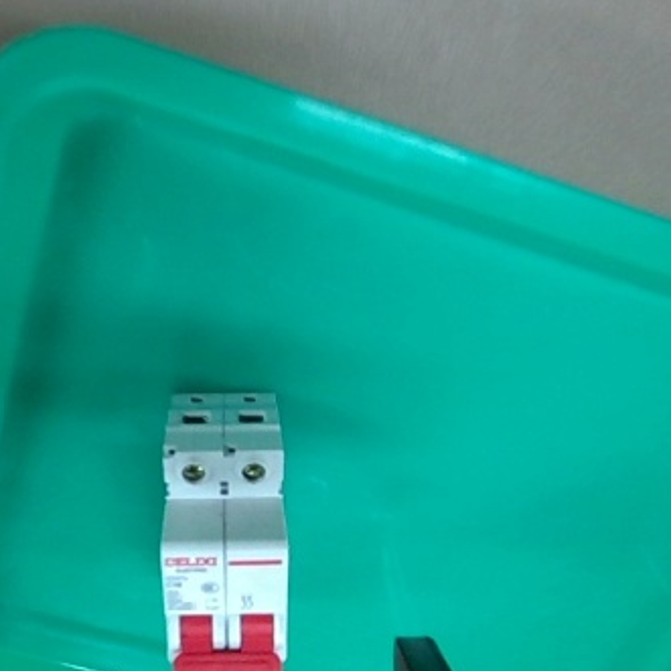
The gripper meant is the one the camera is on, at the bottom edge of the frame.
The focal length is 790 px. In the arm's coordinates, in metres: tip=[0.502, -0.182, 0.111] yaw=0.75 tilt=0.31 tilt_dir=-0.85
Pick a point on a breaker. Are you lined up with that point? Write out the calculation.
Breaker: at (226, 560)
Spot straight below the gripper: (190, 467)
Gap right in the picture ≈ 0.010 m
Gap up in the picture ≈ -0.017 m
Picture right, in the arm's axes = (cos(yaw), sin(yaw)) = (cos(0.75), sin(0.75)) = (0.732, 0.682)
Picture up, in the arm's axes = (-sin(yaw), cos(yaw)) = (-0.682, 0.732)
Move = gap right * picture right + gap up * picture up = 0.010 * (0.732, 0.682) + (-0.017) * (-0.682, 0.732) = (0.019, -0.006) m
Goal = tip + move = (0.502, -0.182) + (0.019, -0.006) = (0.521, -0.188) m
Distance to move = sqrt(0.019^2 + (-0.006)^2) = 0.01992 m
Lined up (within 0.02 m)? 0.01992 < 0.02, so yes
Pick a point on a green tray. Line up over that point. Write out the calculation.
Green tray: at (576, 418)
Spot straight below the gripper: (190, 467)
Gap right in the picture ≈ 0.133 m
Gap up in the picture ≈ -0.007 m (measured parallel to the ground, though from here the point appears above the landing spot)
Picture right, in the arm's axes = (cos(yaw), sin(yaw)) = (cos(0.75), sin(0.75)) = (0.732, 0.682)
Picture up, in the arm's axes = (-sin(yaw), cos(yaw)) = (-0.682, 0.732)
Move = gap right * picture right + gap up * picture up = 0.133 * (0.732, 0.682) + (-0.007) * (-0.682, 0.732) = (0.102, 0.086) m
Goal = tip + move = (0.502, -0.182) + (0.102, 0.086) = (0.604, -0.096) m
Distance to move = sqrt(0.102^2 + 0.086^2) = 0.133 m
Lined up to begin with (within 0.02 m)? 0.133 >= 0.02, so no
